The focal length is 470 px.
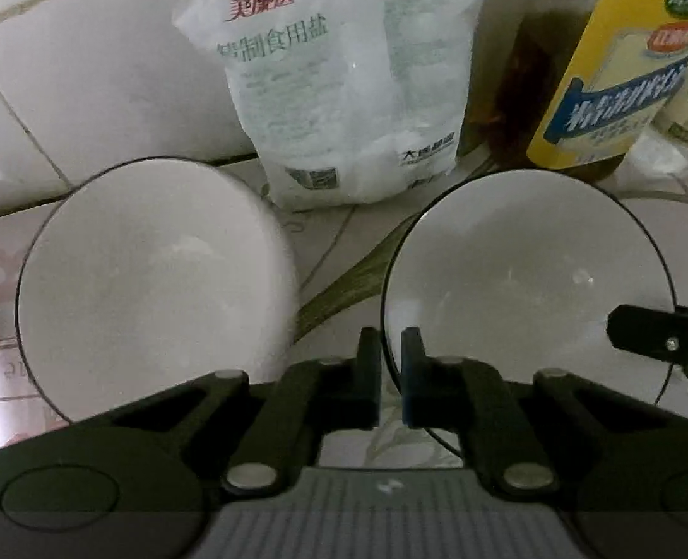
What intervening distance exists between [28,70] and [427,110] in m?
0.190

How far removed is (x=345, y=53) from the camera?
0.162m

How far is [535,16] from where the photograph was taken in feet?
0.599

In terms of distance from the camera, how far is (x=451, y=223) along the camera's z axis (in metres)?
0.190

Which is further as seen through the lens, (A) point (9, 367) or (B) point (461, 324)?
(A) point (9, 367)

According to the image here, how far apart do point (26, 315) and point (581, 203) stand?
24.5 cm

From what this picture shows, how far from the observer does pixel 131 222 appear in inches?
7.97

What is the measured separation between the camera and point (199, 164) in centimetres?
19.1

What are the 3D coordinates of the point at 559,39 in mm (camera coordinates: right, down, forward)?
(97, -108, 177)

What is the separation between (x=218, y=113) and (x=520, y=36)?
0.524ft

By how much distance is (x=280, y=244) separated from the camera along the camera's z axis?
19.0cm

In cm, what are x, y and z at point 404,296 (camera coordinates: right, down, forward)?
(2.4, 0.7, 18.4)

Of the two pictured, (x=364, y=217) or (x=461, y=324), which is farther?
(x=364, y=217)

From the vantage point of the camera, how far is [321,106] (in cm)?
17.5

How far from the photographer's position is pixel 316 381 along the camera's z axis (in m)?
0.100

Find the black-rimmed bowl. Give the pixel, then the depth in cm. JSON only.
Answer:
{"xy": [521, 276], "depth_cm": 19.8}

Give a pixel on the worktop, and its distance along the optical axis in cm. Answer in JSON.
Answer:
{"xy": [338, 245], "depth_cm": 24.0}

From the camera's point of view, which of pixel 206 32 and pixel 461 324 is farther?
pixel 461 324

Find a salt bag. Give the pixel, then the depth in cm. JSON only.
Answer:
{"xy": [351, 62], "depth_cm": 16.6}

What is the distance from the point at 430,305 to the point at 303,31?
11.8cm
